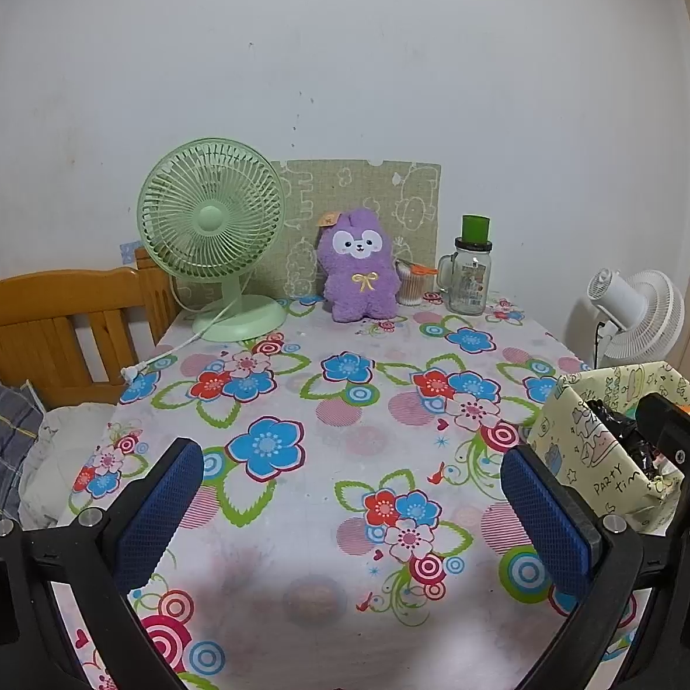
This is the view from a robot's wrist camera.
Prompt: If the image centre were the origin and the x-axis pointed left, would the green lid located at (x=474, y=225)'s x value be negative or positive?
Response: Negative

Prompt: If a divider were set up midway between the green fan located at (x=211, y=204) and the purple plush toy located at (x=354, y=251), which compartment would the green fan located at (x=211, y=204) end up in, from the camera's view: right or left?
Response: Left

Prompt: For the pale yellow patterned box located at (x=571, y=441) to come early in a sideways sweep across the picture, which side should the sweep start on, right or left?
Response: Right

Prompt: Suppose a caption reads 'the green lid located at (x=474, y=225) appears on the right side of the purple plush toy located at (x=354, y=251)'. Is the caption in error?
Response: No

